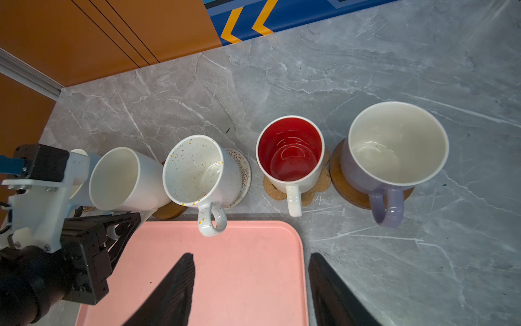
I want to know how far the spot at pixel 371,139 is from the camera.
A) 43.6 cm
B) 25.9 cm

B

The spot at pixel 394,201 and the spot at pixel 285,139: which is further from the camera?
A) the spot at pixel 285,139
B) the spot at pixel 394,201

A

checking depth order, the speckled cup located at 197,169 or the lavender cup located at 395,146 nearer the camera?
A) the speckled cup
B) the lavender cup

B

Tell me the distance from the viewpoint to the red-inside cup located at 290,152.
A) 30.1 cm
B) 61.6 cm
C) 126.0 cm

A

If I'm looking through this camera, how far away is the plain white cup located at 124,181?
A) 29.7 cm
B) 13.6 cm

A

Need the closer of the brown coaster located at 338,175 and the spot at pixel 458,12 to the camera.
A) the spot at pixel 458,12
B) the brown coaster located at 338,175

B

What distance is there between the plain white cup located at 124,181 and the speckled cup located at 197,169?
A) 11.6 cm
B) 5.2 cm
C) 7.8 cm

A

